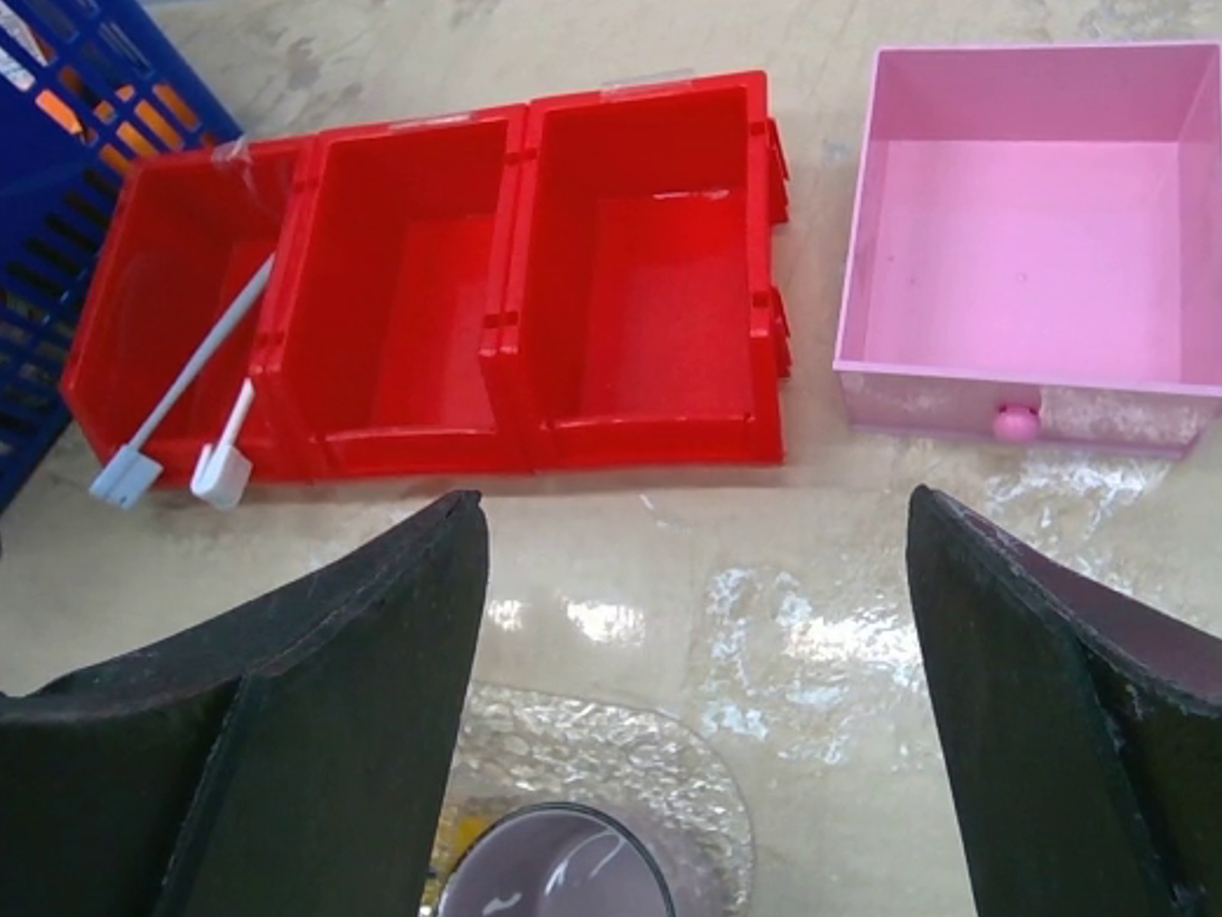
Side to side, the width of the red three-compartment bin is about 180 mm.
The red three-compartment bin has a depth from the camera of 417 mm.
